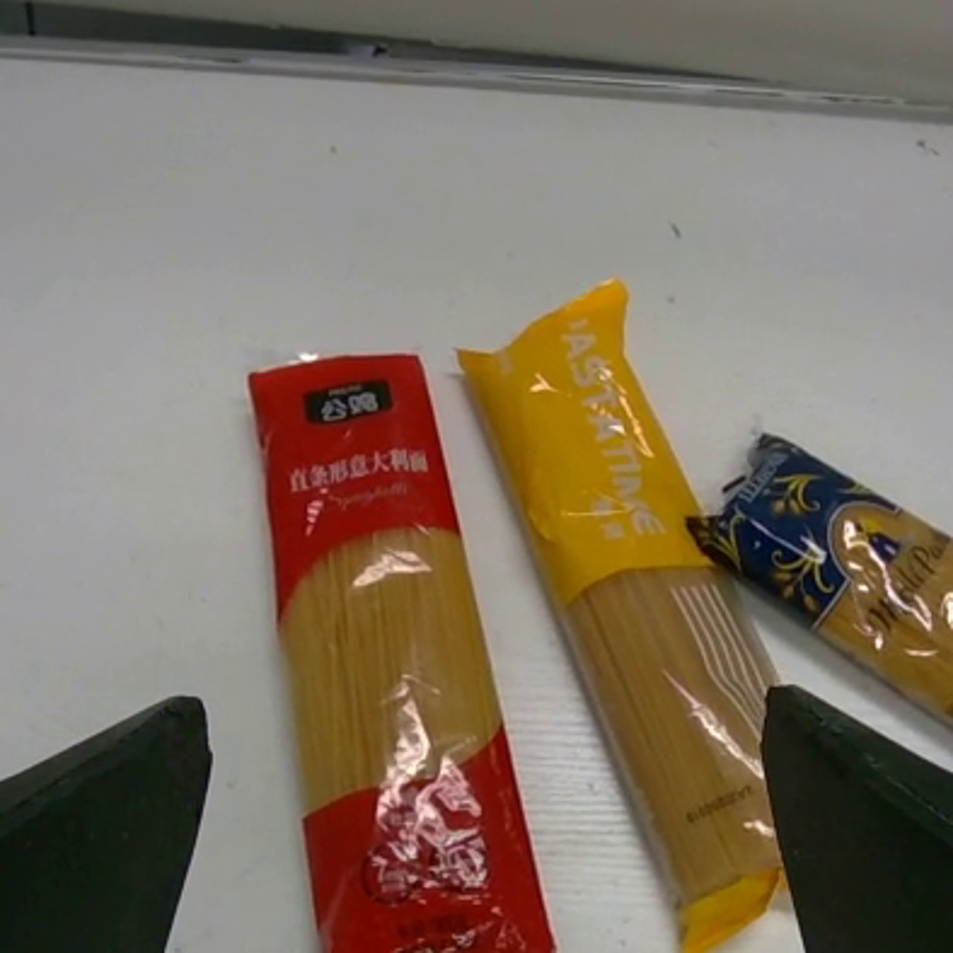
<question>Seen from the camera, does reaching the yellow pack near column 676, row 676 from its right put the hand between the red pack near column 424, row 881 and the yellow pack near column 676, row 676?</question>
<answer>No.</answer>
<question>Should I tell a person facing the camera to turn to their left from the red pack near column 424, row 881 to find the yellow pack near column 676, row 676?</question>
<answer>Yes.</answer>
